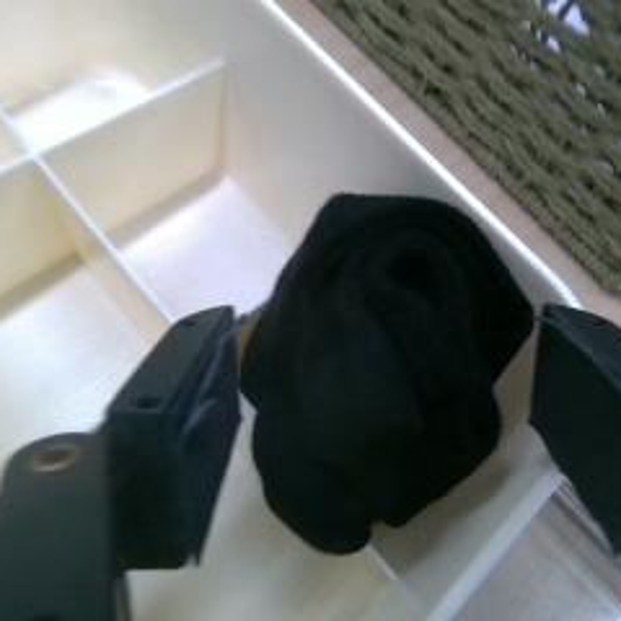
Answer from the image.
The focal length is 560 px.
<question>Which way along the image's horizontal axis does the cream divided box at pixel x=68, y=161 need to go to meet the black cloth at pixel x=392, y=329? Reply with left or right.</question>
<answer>right</answer>
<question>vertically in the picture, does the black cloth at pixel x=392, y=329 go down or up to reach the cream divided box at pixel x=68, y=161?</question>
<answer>up</answer>
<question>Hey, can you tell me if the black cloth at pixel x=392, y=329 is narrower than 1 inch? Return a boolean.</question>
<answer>false</answer>
